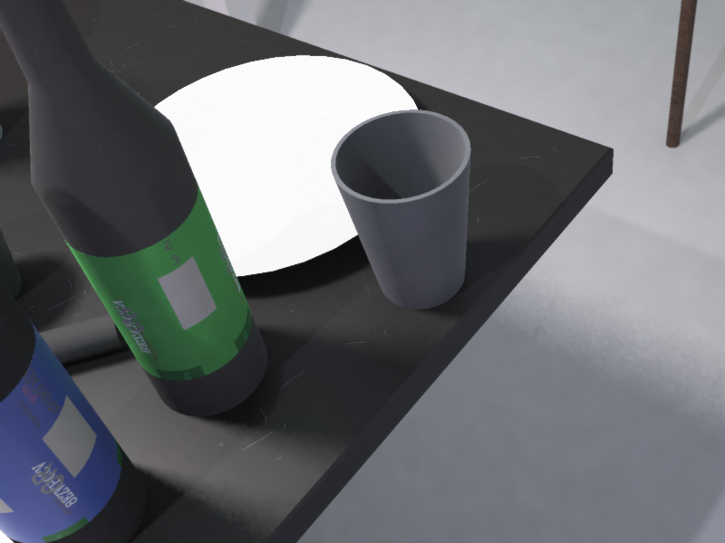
What's the camera's distance to the cup at <414, 227> in inches? No need to be exact.
20 in
1 in of clearance, enough for the cup at <414, 227>?
no
In the real world, how long is the cup at <414, 227> in inches? No need to be exact.
5 in
